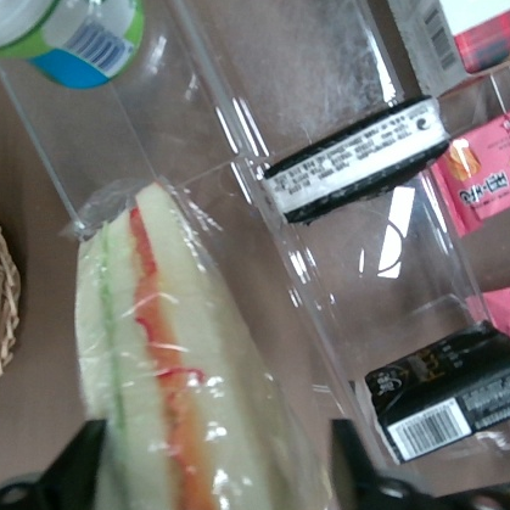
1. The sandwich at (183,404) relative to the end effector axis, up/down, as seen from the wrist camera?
It's 1.7 cm up.
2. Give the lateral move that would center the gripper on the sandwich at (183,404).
Around 1.1 cm to the left.
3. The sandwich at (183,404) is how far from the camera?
It's 13.6 cm away.
